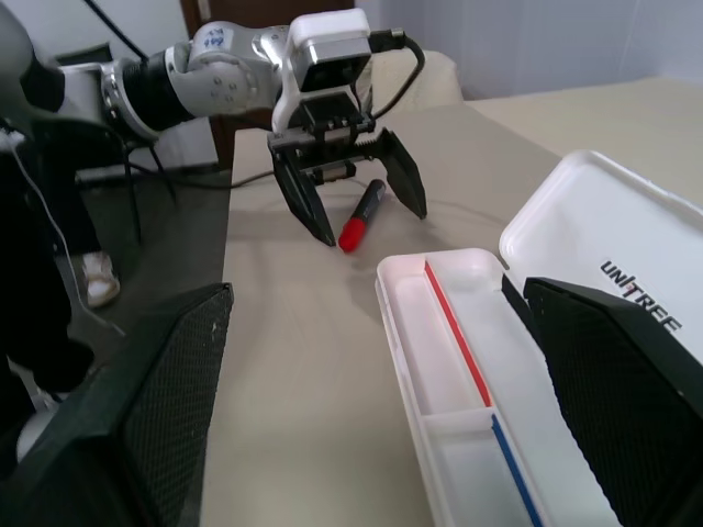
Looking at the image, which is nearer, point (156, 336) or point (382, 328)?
point (156, 336)

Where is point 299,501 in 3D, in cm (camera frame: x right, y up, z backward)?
(-2.2, -11.1, -19.9)

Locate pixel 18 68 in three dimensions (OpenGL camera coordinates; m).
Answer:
(-0.214, 0.126, -0.279)

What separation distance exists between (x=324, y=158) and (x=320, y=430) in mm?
181

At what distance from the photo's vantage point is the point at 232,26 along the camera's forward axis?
1.072ft

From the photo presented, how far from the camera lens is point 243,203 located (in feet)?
1.474

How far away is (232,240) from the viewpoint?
392mm

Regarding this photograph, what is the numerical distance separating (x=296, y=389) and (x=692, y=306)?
0.682 feet

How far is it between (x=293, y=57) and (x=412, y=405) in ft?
0.726

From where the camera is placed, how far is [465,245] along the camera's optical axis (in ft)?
1.163

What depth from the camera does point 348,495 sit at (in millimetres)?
198

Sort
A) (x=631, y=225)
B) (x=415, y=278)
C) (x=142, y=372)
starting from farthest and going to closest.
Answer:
(x=415, y=278) → (x=631, y=225) → (x=142, y=372)

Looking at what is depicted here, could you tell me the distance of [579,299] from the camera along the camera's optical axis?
0.083m

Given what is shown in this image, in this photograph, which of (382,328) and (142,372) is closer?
(142,372)

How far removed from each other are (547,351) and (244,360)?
0.215 m

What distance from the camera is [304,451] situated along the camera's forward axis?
0.219 m

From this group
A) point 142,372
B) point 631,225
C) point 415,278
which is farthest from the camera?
point 415,278

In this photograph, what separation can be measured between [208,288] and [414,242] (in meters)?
0.286

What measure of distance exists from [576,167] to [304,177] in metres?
0.179

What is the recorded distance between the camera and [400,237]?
0.372 m

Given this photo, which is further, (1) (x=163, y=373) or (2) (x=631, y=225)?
(2) (x=631, y=225)

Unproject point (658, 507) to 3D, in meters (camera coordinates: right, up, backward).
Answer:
(0.045, -0.035, -0.061)

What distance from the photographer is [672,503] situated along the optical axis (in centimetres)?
5.9
